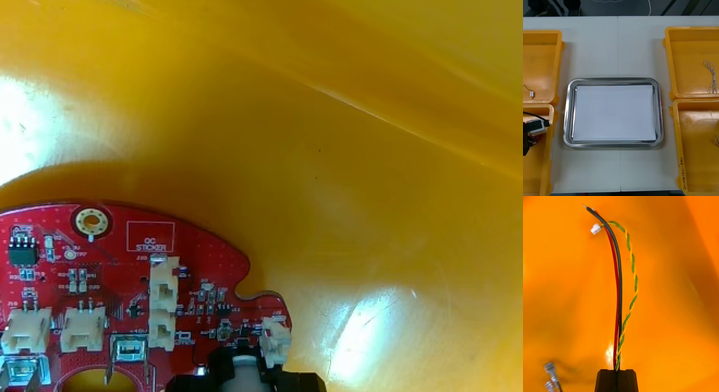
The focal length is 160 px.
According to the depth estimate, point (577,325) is 12.5cm from the camera.
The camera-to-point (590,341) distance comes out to 13.2cm.
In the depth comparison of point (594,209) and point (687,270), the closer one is point (594,209).
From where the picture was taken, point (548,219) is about 9.4cm away.
